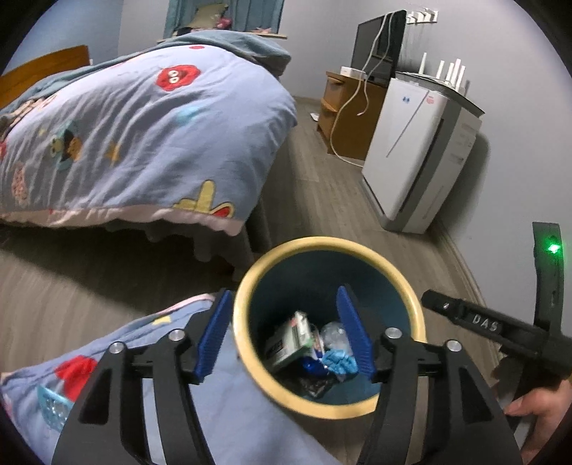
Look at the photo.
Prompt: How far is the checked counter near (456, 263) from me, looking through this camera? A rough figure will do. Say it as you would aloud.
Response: not in frame

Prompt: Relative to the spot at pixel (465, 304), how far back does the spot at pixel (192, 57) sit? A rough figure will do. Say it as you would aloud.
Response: seventeen centimetres

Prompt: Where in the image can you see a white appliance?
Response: (418, 149)

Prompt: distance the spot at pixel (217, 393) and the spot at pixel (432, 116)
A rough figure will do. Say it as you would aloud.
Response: eighty-two centimetres

